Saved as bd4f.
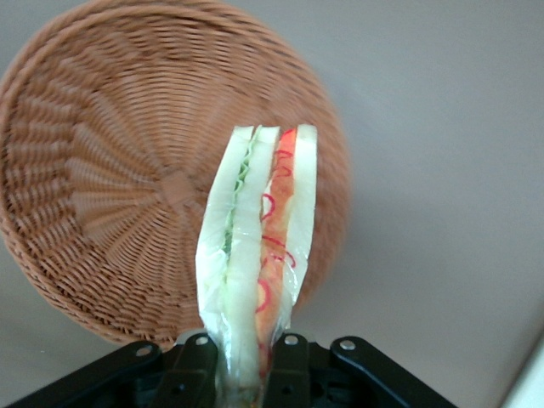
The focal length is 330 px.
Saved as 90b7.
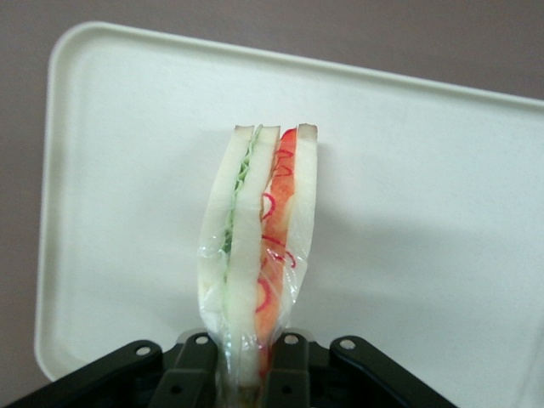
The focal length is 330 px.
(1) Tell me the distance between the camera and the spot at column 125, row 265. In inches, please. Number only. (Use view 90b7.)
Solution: 9.6
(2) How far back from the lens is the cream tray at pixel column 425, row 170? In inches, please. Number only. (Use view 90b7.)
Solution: 8.8
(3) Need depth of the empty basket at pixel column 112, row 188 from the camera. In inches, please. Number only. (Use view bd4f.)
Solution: 12.1
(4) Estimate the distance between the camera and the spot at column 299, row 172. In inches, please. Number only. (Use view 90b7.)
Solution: 5.7
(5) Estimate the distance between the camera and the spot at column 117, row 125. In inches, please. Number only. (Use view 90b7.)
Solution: 8.9
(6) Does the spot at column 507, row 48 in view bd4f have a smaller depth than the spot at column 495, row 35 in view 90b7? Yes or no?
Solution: no
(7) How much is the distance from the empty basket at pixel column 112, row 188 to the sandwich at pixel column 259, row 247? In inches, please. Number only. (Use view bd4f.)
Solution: 9.1
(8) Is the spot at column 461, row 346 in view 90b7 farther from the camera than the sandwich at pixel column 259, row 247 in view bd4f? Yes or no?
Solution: yes
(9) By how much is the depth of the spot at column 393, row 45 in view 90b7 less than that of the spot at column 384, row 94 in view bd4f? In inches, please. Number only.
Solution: 3.0
